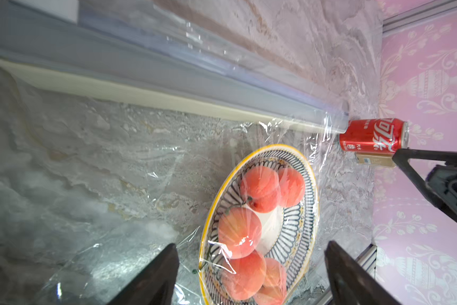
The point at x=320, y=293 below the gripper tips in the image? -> yes
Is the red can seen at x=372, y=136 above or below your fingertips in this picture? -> above
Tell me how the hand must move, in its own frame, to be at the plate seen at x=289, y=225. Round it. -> right 6 centimetres, down 15 centimetres, forward 14 centimetres
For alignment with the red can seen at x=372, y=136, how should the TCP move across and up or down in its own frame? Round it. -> right 23 centimetres, down 5 centimetres
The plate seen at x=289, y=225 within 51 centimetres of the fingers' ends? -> yes
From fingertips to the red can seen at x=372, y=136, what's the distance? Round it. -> 35 centimetres
